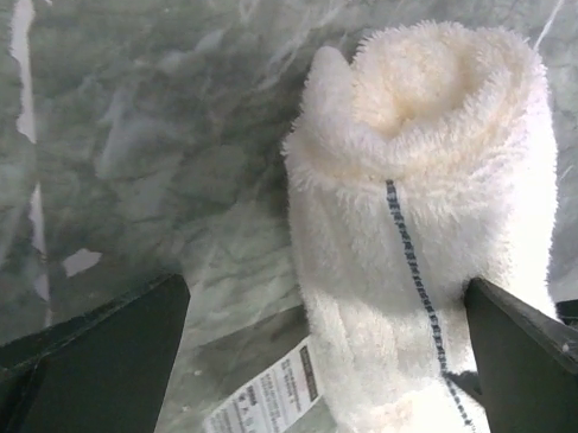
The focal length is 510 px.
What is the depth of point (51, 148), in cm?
11.7
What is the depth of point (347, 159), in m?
0.128
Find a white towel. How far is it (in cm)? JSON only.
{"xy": [421, 144], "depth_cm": 12.4}
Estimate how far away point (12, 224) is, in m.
0.119
